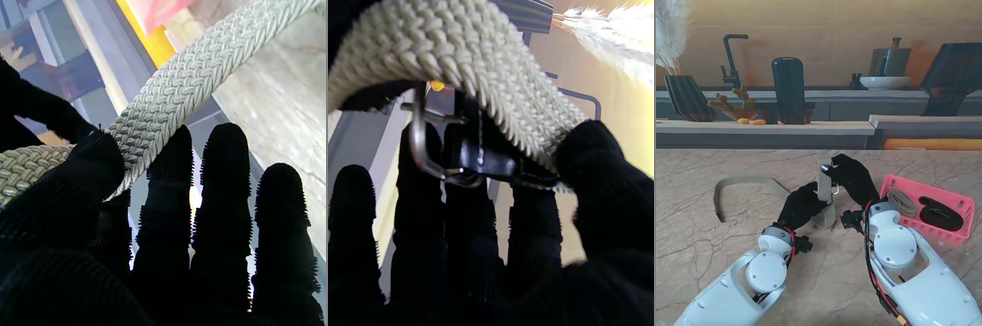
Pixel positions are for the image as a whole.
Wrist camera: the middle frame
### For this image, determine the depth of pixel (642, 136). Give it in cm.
~46.3 centimetres

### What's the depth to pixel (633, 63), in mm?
~510 millimetres

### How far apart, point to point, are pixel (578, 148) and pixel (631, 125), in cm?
~44.5 centimetres

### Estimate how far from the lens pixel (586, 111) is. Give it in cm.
~46.7 centimetres

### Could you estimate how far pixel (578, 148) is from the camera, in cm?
~8.3 centimetres

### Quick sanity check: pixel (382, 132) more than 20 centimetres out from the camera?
Yes

